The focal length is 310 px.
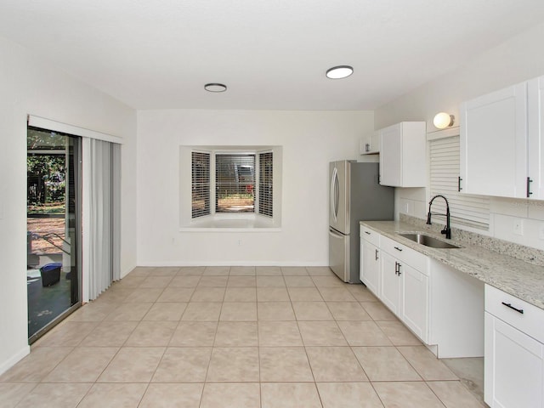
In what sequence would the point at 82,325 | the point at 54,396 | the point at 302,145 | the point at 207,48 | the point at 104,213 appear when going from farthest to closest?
1. the point at 302,145
2. the point at 104,213
3. the point at 82,325
4. the point at 207,48
5. the point at 54,396

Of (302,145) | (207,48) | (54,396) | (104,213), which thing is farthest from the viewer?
(302,145)

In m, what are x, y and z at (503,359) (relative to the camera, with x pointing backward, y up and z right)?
(-1.74, -0.88, 1.31)

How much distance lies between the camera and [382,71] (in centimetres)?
317

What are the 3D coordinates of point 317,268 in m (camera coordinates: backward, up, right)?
(-5.07, -1.05, 0.75)

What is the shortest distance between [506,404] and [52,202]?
3.92 meters

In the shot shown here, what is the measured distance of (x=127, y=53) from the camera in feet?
8.83

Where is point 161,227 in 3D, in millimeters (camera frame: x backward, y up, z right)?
(-5062, -384, -1820)

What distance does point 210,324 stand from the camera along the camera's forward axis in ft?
10.3

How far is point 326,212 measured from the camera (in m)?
5.11

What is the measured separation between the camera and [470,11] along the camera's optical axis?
2.01m

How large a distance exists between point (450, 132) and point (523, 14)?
1.14 m

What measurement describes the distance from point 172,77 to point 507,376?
371 cm

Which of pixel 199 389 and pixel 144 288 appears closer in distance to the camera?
pixel 199 389

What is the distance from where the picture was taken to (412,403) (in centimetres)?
202

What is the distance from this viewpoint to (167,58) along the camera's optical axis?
9.15 ft

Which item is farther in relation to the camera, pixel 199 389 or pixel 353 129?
pixel 353 129

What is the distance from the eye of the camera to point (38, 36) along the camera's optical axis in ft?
7.71

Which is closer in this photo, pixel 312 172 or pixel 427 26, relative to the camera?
pixel 427 26

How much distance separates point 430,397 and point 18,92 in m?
3.83

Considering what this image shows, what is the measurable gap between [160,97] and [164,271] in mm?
2598

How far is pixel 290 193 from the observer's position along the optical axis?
200 inches

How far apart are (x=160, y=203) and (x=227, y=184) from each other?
4.62 ft
